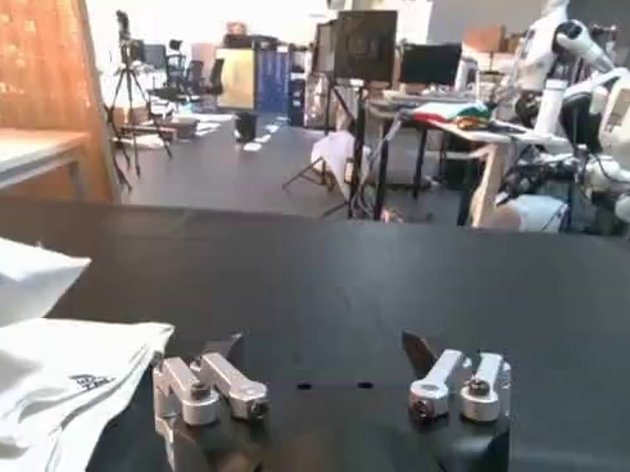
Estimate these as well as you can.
The estimated depth of pixel <208, 25> from the camera is 248.3 in.
The depth at pixel <205, 109> is 270.9 in.
From where the picture was taken, pixel <567, 450> is about 11.3 in away.
Measured from the camera, pixel <27, 414> is 10.5 in away.
Between pixel <436, 243> and pixel <563, 320>, the one more in the foreground is pixel <563, 320>.
The depth of pixel <244, 203> is 130.6 in.
